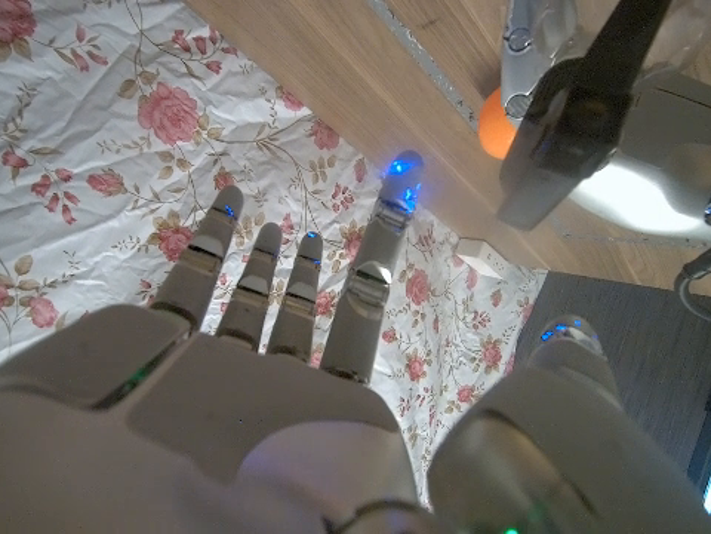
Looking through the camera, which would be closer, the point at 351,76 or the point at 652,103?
the point at 652,103

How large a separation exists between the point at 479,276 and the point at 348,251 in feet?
1.467

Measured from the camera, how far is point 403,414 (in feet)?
2.499

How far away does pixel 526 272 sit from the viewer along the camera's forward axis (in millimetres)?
978

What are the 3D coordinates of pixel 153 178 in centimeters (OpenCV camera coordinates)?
(-30.4, -12.2, 47.0)

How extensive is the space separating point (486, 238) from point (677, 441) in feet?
4.157

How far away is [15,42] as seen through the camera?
1.201ft

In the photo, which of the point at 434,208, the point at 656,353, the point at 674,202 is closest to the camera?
the point at 674,202

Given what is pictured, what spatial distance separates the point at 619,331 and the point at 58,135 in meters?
2.060

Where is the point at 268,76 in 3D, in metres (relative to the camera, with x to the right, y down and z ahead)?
(-0.147, -0.292, 0.550)

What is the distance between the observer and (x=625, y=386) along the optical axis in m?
1.546

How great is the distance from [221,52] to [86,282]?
37.7 centimetres

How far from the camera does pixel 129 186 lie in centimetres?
45.1

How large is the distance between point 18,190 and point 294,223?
38.1 centimetres

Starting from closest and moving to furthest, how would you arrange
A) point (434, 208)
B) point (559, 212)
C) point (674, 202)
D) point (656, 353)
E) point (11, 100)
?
point (674, 202) < point (11, 100) < point (559, 212) < point (434, 208) < point (656, 353)

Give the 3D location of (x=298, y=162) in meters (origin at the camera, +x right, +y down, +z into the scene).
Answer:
(-0.106, -0.173, 0.596)

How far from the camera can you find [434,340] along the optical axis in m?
0.820

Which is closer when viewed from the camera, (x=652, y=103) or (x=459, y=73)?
(x=652, y=103)

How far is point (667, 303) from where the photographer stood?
159.9 centimetres

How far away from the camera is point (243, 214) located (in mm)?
543

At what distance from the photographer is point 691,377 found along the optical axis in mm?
1454

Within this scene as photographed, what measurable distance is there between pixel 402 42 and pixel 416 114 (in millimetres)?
122

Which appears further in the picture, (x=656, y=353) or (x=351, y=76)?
(x=656, y=353)
